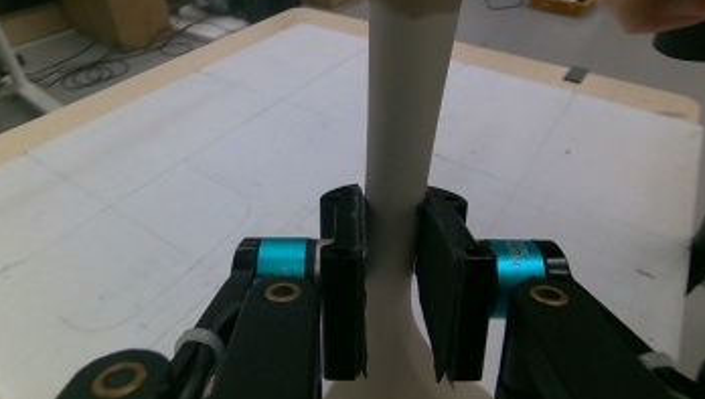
Quick one: depth of the spatula handle located at column 408, row 90 (cm)? -> 8.2
How far is the spot at column 183, row 134 from me, looking through this camera (cm)? -> 41.3
If you measured from the camera, would the spot at column 25, row 373 or the spot at column 199, row 339 be closer? -> spot at column 199, row 339
Report the depth value at the spot at column 442, row 308. Give it in cm. -> 8.2
Given 20 cm, is the spot at column 187, row 177 nearer the camera than that? Answer yes or no. -> No.
